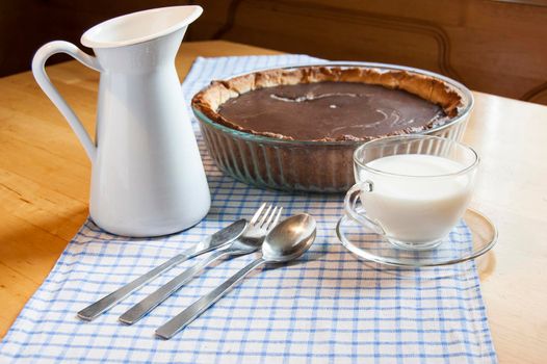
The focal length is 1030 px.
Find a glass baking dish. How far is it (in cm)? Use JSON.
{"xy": [307, 155], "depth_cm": 95.7}
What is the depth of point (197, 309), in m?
0.800
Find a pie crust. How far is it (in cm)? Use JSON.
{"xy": [328, 74], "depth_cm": 117.7}
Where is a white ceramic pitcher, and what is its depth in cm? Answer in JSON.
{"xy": [138, 125], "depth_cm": 87.1}
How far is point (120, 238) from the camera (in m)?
0.913
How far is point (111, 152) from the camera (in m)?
0.883
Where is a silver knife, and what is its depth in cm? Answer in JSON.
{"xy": [157, 270], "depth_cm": 84.8}
